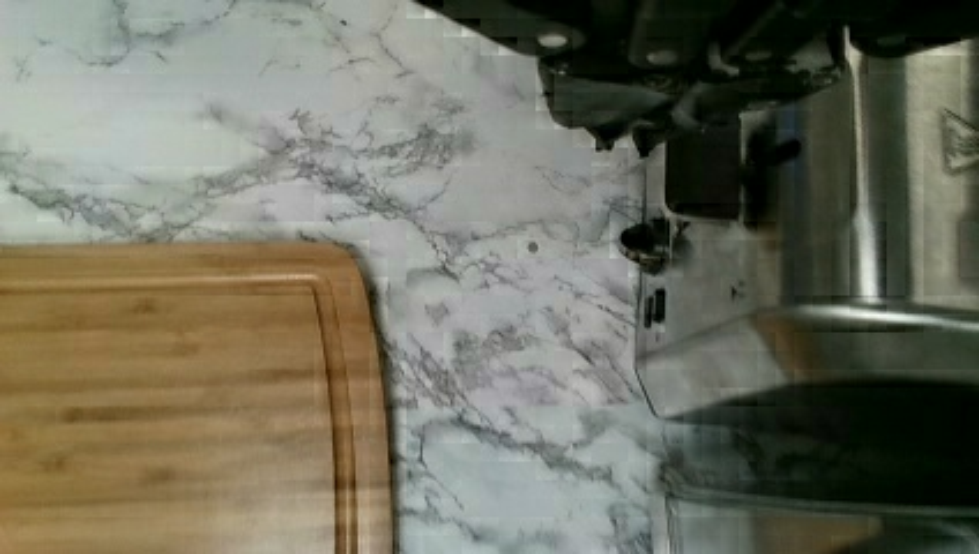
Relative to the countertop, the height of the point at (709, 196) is 15.3 cm.
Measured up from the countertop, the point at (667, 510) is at 6.3 cm.
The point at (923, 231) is 18.4 cm above the countertop.
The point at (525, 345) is 0.0 cm above the countertop.
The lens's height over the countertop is 37.9 cm.
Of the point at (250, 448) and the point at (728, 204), the point at (728, 204) is higher.
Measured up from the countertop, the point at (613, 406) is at 0.0 cm.
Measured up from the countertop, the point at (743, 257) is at 14.5 cm.
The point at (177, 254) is 2.0 cm above the countertop.
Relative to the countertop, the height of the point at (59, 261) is 1.9 cm.
